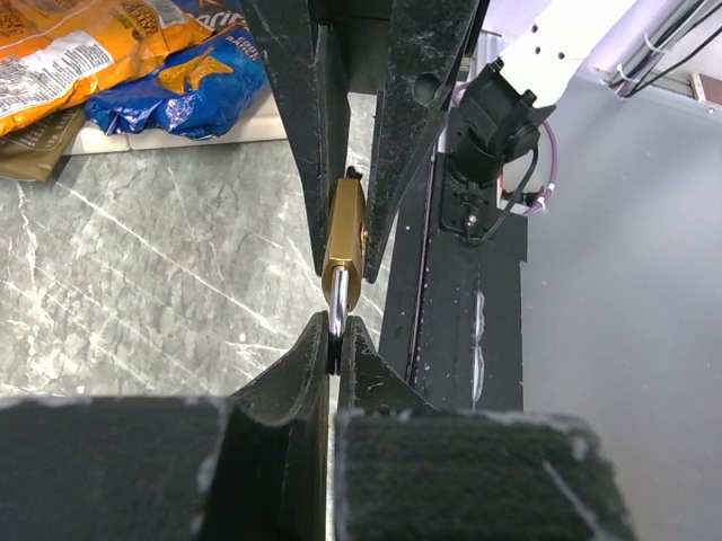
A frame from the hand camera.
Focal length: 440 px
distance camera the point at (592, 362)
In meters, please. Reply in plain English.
Looking through the camera, the point at (592, 362) is about 0.49 meters away.
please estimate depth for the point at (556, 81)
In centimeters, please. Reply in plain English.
Relative to the camera, the point at (556, 81) sits at a depth of 41 centimeters.
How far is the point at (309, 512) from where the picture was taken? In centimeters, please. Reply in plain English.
The point at (309, 512) lies at roughly 7 centimeters from the camera.
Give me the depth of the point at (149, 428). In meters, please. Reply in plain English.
In this image, the depth of the point at (149, 428) is roughly 0.03 meters.
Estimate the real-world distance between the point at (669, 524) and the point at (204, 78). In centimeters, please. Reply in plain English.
The vector from the point at (669, 524) to the point at (204, 78) has a length of 63 centimeters.
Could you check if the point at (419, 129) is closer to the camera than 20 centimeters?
Yes
